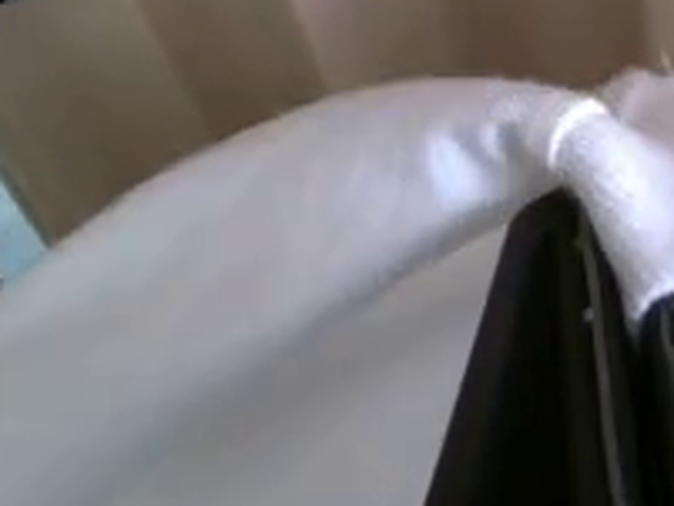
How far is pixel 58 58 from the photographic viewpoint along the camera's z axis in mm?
630

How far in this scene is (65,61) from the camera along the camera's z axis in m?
0.632

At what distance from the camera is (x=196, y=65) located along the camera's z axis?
64.8cm

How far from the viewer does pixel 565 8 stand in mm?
648

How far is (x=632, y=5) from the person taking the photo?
25.72 inches

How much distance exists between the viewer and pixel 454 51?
26.10 inches
